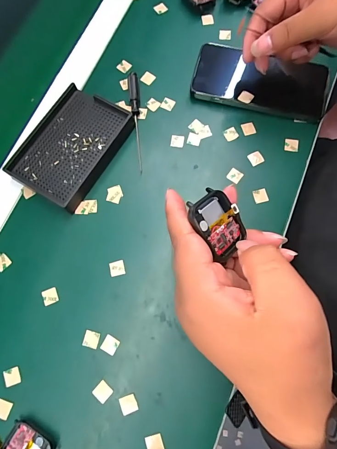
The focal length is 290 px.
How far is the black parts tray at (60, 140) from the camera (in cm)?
34.4
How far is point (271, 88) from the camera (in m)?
0.352
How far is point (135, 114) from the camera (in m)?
0.348
